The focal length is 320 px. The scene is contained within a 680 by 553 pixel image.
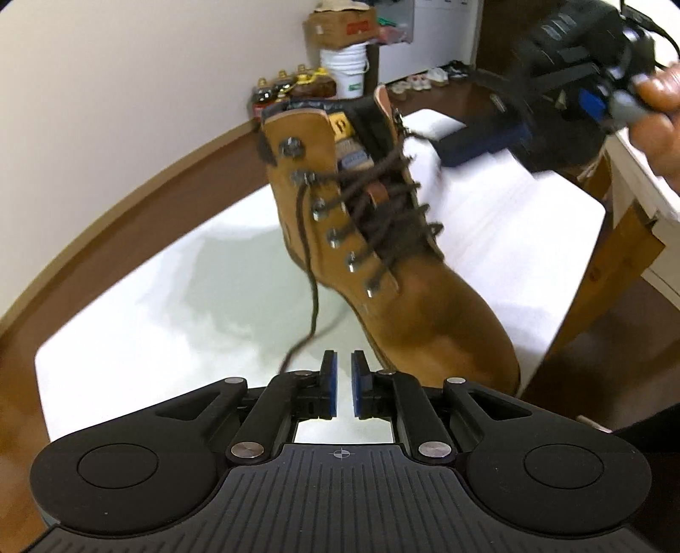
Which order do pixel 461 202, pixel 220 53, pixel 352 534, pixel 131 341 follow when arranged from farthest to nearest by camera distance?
1. pixel 220 53
2. pixel 461 202
3. pixel 131 341
4. pixel 352 534

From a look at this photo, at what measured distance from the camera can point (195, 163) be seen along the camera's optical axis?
1.61 m

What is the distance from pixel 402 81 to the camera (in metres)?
2.06

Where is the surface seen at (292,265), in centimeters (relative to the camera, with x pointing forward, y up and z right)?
(35.6, 1.6, -5.4)

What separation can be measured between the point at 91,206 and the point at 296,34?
1.55 metres

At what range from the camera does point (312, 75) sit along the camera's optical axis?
5.156 ft

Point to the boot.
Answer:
(408,298)

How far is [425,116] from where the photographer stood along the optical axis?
0.57 metres

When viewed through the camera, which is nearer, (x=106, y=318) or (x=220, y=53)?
(x=106, y=318)

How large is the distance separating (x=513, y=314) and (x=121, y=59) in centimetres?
168.8

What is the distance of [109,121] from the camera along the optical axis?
42.47 inches

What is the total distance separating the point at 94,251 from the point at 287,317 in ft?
5.05

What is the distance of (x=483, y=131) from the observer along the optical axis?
0.391 ft

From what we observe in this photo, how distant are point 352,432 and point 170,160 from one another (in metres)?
1.75

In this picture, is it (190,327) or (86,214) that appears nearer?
(190,327)

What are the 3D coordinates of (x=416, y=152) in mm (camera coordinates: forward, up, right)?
(484, 207, 125)

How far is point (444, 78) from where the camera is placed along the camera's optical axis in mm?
2187

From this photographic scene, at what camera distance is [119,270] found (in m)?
1.19
